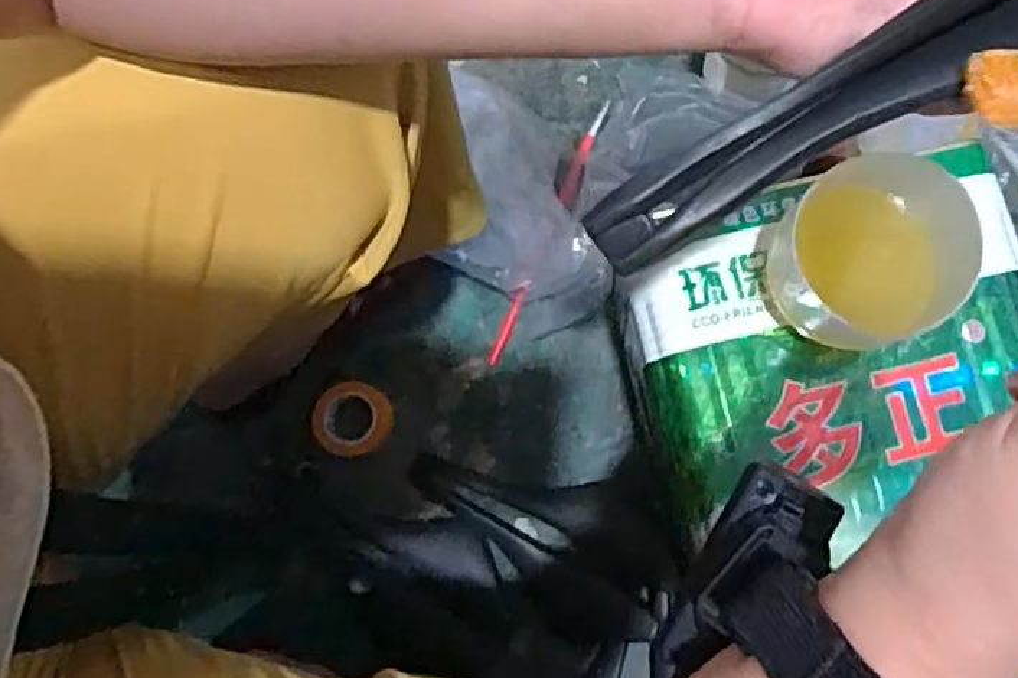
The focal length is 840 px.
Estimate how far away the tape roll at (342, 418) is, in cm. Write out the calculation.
Edge pixels: (310, 419), (394, 419)
Physical size ~ 7.0 cm
Size in pixels = 394 - 310 = 84 px
Distance from the camera = focal length * physical size / size in pixels = 840 * 7.0 / 84 = 70.0 cm
